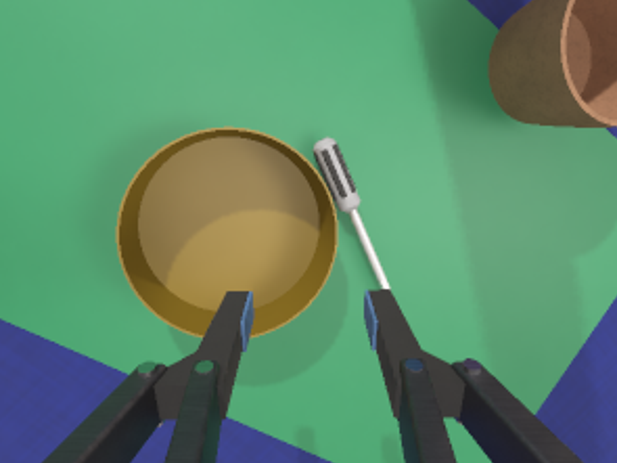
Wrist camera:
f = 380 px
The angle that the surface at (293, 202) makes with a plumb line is 90°.
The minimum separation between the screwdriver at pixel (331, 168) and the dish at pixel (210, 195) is 0.7 centimeters.
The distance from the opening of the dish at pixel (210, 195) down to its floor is 3.0 centimeters.
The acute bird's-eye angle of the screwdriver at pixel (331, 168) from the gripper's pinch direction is 66°.
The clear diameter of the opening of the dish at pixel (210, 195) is 10.5 centimeters.
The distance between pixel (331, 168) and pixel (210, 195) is 6.9 centimeters.
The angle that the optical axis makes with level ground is 74°.
